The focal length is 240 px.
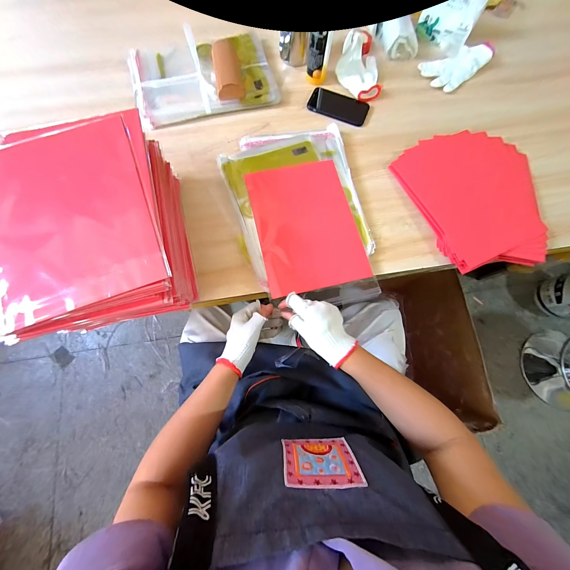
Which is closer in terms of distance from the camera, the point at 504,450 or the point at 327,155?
the point at 327,155

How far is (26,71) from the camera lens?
61.2 cm

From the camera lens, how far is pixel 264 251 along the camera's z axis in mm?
509

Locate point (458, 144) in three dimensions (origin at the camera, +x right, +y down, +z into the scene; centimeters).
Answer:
(41.1, -33.1, 57.2)

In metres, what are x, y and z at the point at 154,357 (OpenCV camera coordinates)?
(-0.652, 0.362, 1.207)

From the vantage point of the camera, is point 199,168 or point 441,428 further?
point 199,168

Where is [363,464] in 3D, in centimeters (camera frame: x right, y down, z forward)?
(8.5, 19.5, 26.3)

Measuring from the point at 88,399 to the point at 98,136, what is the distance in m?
1.241

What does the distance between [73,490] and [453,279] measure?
1.772 metres

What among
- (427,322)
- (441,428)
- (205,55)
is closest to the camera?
(441,428)

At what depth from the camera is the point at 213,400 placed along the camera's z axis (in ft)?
1.263

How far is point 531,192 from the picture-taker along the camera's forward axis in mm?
532

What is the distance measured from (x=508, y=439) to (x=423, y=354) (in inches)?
24.45

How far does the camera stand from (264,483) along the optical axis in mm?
230

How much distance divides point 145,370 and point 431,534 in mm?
1289

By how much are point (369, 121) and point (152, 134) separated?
52.9cm

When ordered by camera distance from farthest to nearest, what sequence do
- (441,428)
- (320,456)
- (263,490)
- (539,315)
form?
1. (539,315)
2. (441,428)
3. (320,456)
4. (263,490)

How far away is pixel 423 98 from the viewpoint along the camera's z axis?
0.639 metres

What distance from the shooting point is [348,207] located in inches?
20.91

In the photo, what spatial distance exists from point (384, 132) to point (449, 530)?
725 mm

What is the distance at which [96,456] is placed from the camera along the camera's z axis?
106.6 cm

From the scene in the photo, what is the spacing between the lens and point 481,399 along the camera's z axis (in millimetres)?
798

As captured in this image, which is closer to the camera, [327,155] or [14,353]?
[327,155]
